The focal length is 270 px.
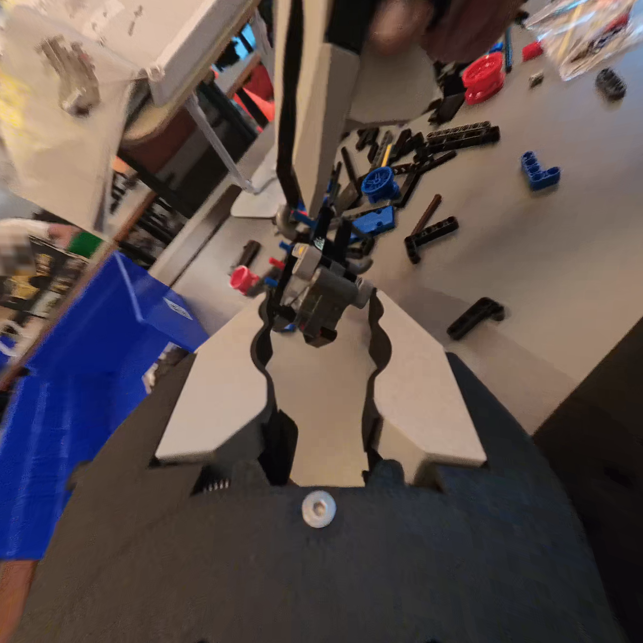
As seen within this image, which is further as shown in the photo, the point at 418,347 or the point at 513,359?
the point at 513,359

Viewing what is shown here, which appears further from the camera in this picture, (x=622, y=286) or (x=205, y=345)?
(x=622, y=286)

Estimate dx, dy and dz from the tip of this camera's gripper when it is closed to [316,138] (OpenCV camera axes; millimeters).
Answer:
(-2, -62, -38)

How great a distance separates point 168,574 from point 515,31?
0.44 m

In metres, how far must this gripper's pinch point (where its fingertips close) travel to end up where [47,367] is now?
0.48

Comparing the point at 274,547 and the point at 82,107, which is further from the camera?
the point at 82,107

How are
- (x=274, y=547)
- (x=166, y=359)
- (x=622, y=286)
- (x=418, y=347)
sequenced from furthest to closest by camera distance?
(x=166, y=359) → (x=622, y=286) → (x=418, y=347) → (x=274, y=547)

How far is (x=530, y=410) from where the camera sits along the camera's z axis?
0.13 meters

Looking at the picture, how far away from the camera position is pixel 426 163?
0.822 feet

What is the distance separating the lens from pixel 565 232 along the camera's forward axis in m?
0.16

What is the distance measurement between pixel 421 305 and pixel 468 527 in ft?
0.52

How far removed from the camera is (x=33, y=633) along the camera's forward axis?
39 mm

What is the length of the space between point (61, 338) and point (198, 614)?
510mm

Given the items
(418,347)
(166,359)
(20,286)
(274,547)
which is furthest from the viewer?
(20,286)

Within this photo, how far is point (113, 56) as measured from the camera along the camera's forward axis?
25.7 centimetres

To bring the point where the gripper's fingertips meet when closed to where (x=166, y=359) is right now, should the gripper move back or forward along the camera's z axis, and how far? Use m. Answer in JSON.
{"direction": "forward", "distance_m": 0.099}

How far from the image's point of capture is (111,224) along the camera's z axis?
1673 millimetres

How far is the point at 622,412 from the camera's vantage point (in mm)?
104

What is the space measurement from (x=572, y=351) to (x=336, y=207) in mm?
243

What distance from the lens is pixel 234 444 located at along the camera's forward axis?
6.5 centimetres

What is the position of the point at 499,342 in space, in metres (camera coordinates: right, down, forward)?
(0.101, 0.012, 0.154)

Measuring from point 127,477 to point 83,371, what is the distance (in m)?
0.50

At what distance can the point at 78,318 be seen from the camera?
0.40 meters

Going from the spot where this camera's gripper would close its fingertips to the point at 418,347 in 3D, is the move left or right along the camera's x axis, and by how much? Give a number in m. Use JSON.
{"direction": "right", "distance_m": 0.034}

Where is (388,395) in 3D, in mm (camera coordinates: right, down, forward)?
(19, 21, 76)

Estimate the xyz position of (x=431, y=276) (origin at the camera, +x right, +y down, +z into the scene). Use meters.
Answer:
(0.080, -0.033, 0.197)

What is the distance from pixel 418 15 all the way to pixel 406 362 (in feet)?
0.38
